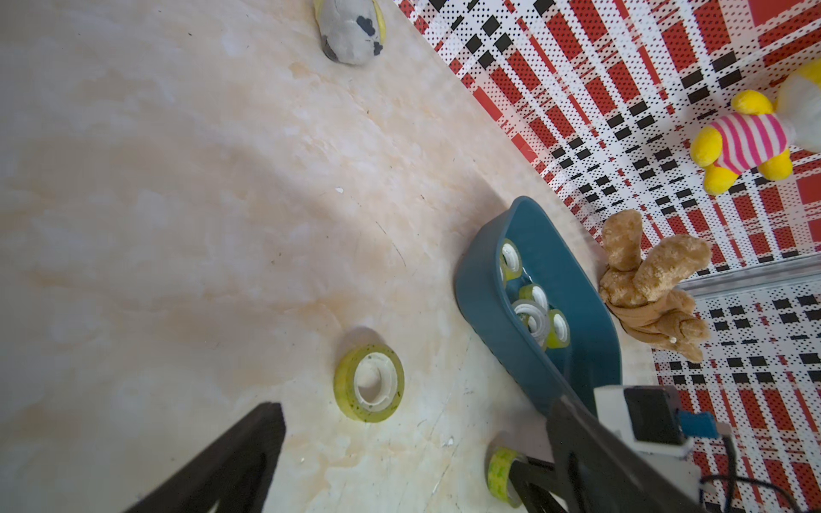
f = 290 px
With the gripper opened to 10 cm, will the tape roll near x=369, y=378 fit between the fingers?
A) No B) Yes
B

